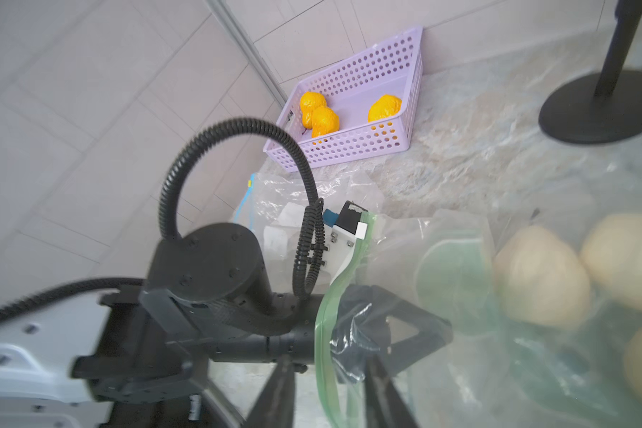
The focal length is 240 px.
In which direction and by how much should the end effector translate sideways to align with the green zip strip at [326, 334]? Reply in plain English.
Probably 0.002 m left.
Would a 0.09 m advance of the TCP along its approach vector fall short of the green zip strip at [326, 334]?
no
